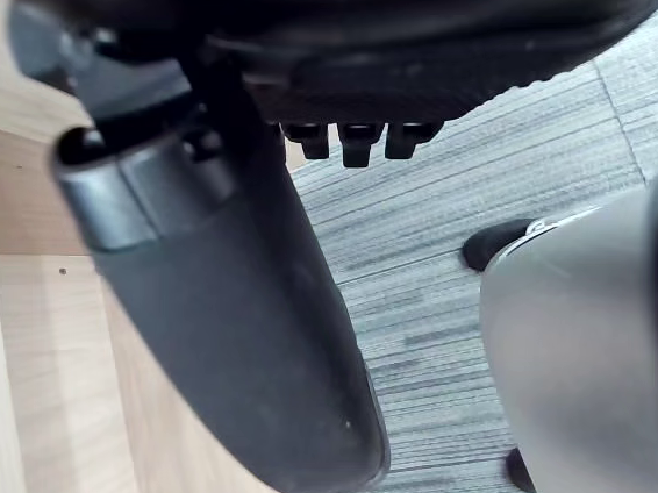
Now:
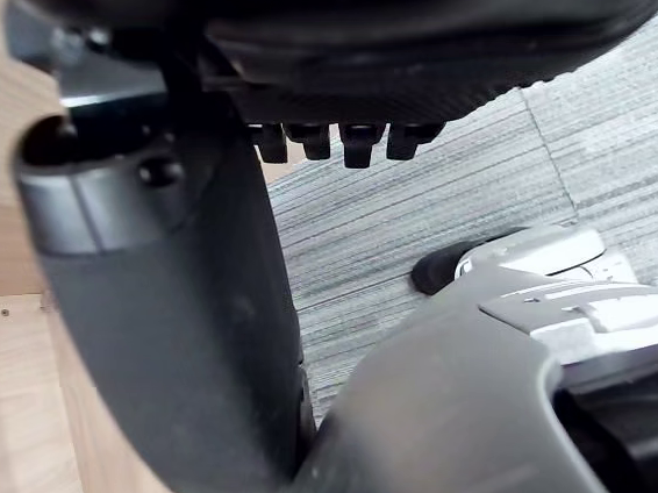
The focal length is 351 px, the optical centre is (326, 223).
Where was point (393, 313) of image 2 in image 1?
[440, 289]
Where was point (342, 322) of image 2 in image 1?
[385, 297]
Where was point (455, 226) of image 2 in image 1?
[512, 201]
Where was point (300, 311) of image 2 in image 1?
[343, 283]
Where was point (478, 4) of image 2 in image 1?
on the gripper
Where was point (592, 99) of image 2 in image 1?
out of view
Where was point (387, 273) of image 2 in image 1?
[436, 249]
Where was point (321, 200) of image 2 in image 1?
[369, 172]
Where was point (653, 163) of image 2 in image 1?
out of view
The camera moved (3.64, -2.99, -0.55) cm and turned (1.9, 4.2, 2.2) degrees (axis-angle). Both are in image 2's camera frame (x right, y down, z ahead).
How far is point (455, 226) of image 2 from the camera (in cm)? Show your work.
Same point in image 1: (512, 201)
Lens distortion: small
With the camera's turn undone = (512, 201) rotated by (-1.9, -4.2, -2.2) degrees = (479, 207)
Parallax in x = 479 - 455 = 24 px
Pixels from centre = 479 - 326 = 153 px
Depth = (focal length · move right - pixels from centre · move ahead) / parallax = (351 · 3.64 - 153 · (-0.55)) / 24 = (1277.64 - (-84.15)) / 24 = 1361.79 / 24 = 56.7 cm
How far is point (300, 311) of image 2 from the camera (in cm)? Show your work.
Same point in image 1: (343, 283)
Lens distortion: small
With the camera's turn undone = (343, 283) rotated by (-1.9, -4.2, -2.2) degrees = (320, 295)
Parallax in x = 320 - 300 = 20 px
Pixels from centre = 320 - 326 = -6 px
Depth = (focal length · move right - pixels from centre · move ahead) / parallax = (351 · 3.64 - (-6) · (-0.55)) / 20 = (1277.64 - 3.3) / 20 = 1274.34 / 20 = 63.7 cm
